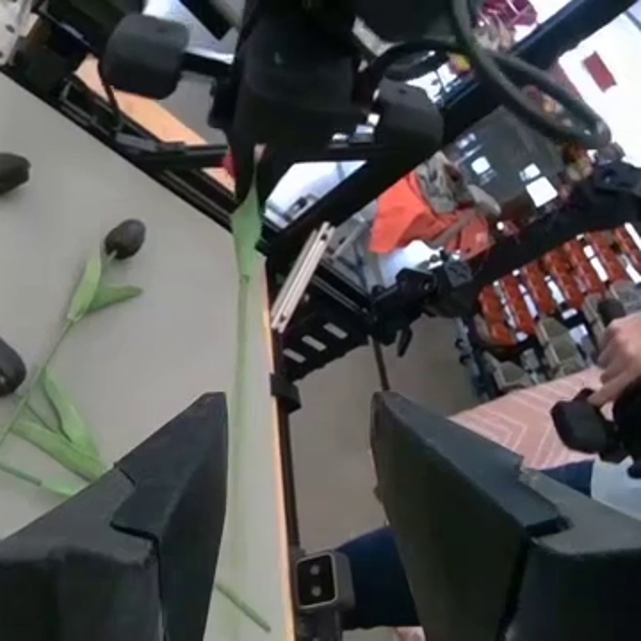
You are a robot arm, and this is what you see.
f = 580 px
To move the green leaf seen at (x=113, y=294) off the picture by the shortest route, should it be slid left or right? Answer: left
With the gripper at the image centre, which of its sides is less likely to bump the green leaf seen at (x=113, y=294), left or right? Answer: right
